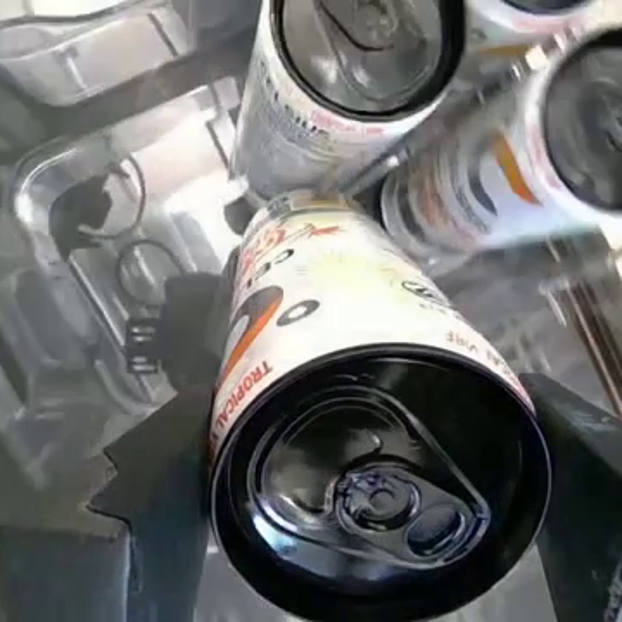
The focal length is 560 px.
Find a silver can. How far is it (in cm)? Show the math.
Pixel: (581, 154)
Edge pixels: (505, 94), (596, 225)
Size in pixels = √((596 − 505)² + (225 − 94)²) = 160 px
Actual size ≈ 4.8 cm
Depth = focal length × actual size ÷ size in pixels = 560 × 4.8 ÷ 160 = 16.8 cm
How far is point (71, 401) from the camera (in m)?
0.29
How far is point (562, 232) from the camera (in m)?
0.19
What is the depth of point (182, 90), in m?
0.30
